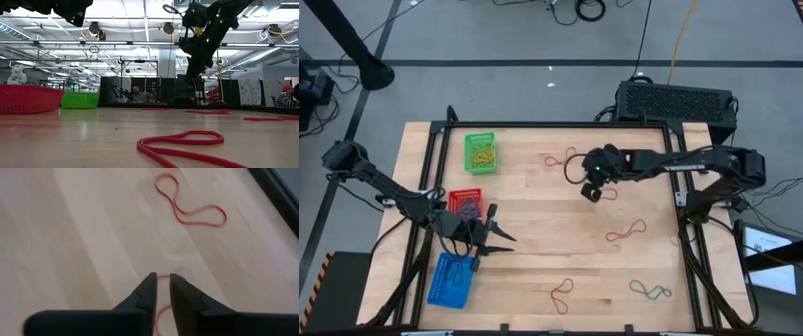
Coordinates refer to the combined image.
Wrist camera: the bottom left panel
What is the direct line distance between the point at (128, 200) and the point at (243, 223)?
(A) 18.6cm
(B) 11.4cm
(A)
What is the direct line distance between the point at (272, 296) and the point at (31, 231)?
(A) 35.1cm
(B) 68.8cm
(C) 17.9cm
(A)
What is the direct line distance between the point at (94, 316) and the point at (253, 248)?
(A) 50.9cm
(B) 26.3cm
(B)
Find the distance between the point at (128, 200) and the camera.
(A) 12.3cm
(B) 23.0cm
(B)
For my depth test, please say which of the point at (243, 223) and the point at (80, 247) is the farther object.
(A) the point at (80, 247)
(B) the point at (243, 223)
(B)
